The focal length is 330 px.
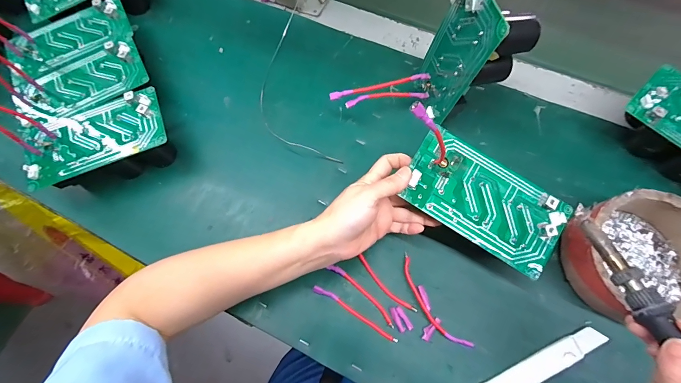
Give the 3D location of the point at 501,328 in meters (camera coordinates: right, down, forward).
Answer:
(0.163, 0.138, 0.330)

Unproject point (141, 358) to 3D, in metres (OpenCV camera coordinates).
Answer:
(-0.150, 0.126, 0.246)

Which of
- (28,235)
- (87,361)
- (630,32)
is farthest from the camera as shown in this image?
(28,235)

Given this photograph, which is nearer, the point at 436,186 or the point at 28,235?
the point at 436,186

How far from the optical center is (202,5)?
0.498m

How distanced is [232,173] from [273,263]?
0.161 metres

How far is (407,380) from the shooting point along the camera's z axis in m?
0.317

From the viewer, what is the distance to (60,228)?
2.315ft

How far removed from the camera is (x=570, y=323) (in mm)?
329

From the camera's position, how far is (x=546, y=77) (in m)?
0.421

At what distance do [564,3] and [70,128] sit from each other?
753 mm

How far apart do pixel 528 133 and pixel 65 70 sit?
1.880 ft

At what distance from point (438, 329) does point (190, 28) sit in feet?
1.707

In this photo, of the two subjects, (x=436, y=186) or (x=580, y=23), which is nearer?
(x=436, y=186)

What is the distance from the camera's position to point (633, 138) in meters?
0.384

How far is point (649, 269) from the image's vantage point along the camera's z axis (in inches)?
13.06

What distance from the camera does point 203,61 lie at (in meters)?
0.464

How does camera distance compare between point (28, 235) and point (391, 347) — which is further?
point (28, 235)

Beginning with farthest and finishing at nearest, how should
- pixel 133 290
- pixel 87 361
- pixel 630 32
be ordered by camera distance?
1. pixel 630 32
2. pixel 133 290
3. pixel 87 361

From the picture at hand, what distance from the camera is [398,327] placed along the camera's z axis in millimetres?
330

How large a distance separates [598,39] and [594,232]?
49.7cm

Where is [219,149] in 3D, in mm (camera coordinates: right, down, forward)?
(-153, -53, 411)

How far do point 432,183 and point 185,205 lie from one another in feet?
0.934
